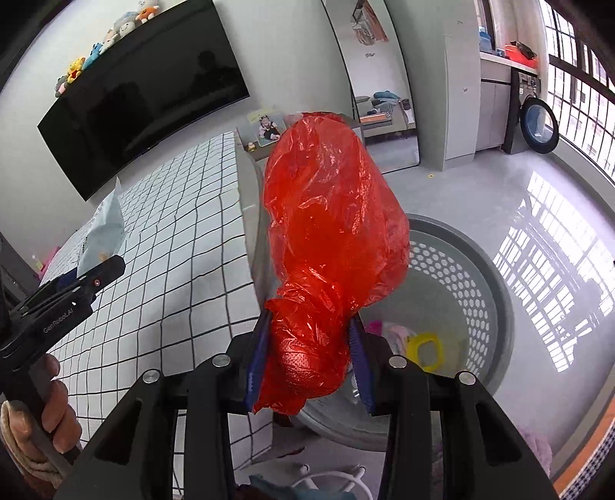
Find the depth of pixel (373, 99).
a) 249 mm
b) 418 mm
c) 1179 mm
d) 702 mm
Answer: c)
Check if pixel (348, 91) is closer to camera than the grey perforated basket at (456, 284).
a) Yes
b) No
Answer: b)
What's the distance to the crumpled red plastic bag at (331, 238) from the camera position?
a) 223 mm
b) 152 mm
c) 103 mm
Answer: c)
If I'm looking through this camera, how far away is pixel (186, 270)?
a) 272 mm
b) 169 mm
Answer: a)
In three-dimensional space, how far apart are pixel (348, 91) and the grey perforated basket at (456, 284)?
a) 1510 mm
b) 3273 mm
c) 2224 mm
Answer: a)
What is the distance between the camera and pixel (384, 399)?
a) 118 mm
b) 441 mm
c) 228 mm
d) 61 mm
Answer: d)
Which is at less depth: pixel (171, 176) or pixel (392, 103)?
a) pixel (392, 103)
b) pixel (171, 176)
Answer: b)
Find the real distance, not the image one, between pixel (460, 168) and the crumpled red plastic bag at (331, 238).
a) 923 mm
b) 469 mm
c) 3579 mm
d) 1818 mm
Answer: d)
